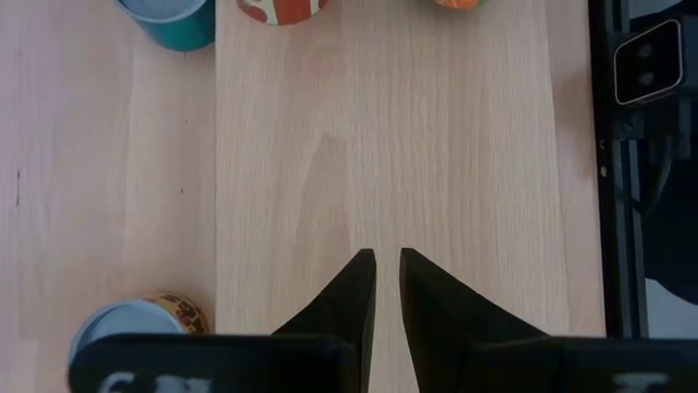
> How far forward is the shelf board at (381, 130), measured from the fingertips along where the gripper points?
10.4 centimeters
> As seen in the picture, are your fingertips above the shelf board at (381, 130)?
no
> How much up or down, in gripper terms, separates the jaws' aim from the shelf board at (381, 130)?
2.4 centimeters up
